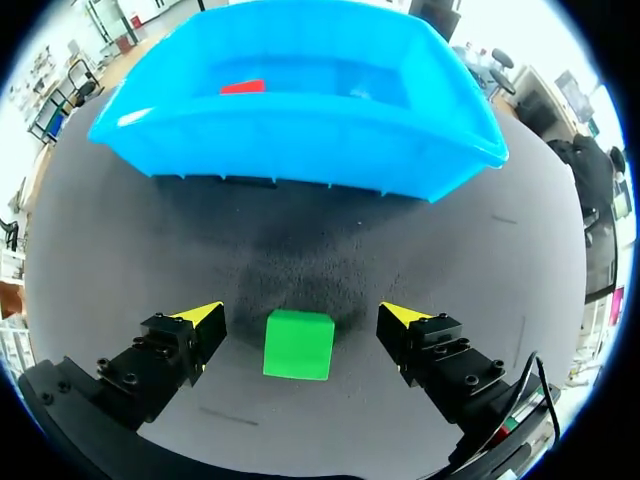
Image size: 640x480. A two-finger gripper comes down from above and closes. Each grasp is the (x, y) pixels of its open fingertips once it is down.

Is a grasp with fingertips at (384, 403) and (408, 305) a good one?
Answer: No

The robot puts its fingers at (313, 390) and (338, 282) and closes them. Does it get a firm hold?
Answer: Yes

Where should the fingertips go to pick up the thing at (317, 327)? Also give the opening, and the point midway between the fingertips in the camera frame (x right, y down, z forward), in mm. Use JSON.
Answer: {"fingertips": [[252, 331], [348, 341]], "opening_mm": 53, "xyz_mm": [-5, 56, 103]}

